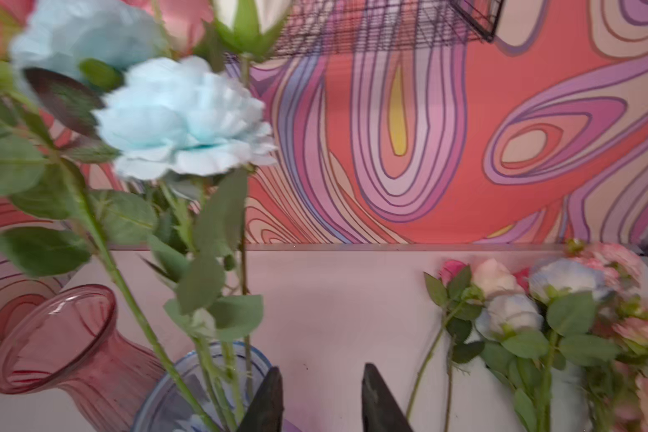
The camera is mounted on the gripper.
To pan the camera from the pale blue rose located at (181, 121) toward the pink vase, which way should it turn, left or right?
left

A hand sweeping in sideways from the left side of the frame would come level with which one first, the pink vase or the pale blue rose located at (181, 121)?
the pink vase

Suppose a haze effect is added that grows stronger toward the bottom of the picture; which of the pale blue rose located at (181, 121) or the pink vase looks hazier?
the pink vase

A robot must accept the correct claim about distance to the camera. Which does it accept: the pink vase is nearer or the pale blue rose located at (181, 121) is nearer?
the pale blue rose is nearer

With only the camera's flash as light, would the pale blue rose located at (181, 121) receive more flash light than the pink vase?
yes

Compared with the pale blue rose located at (181, 121), does the pink vase have more room between it and the photo's bottom edge?
no

